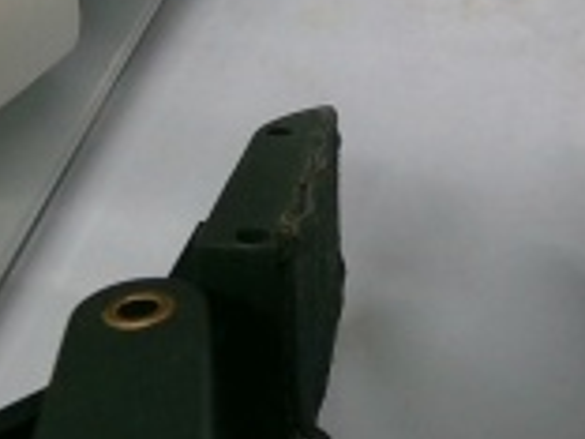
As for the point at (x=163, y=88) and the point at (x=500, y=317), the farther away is the point at (x=163, y=88).
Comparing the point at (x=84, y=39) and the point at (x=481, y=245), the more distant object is the point at (x=84, y=39).
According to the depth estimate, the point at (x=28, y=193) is 0.138 metres from the camera.
